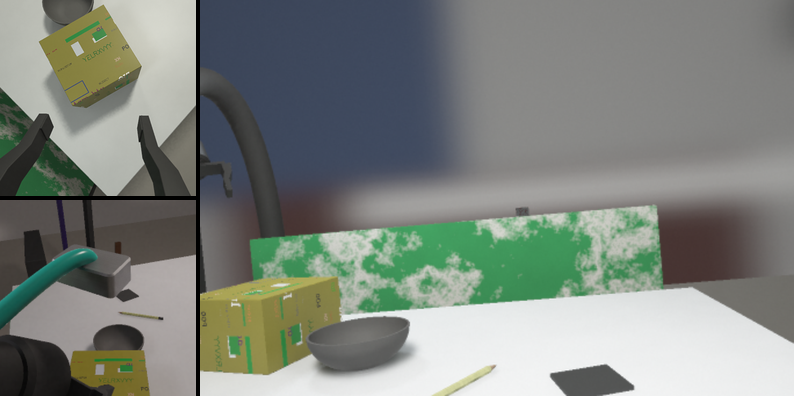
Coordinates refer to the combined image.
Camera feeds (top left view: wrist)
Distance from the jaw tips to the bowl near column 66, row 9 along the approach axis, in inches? around 14.5 in
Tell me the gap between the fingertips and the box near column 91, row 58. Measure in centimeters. around 18.1 cm
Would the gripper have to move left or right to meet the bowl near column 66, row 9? left
